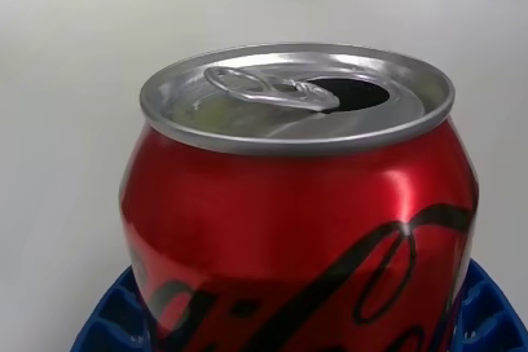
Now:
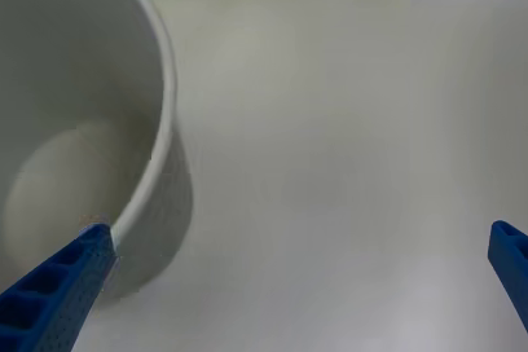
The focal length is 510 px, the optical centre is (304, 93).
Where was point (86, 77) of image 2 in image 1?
out of view
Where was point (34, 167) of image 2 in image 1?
out of view
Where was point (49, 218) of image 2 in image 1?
out of view
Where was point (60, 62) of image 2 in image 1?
out of view
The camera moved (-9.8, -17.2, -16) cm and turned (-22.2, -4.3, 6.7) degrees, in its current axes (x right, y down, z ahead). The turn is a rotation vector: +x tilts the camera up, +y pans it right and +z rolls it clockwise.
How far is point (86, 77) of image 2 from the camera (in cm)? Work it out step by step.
Match in image 1: out of view, so can't triangulate
Depth ~ 39.7 cm
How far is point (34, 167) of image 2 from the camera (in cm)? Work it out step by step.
Match in image 1: out of view, so can't triangulate
Depth ~ 44.1 cm
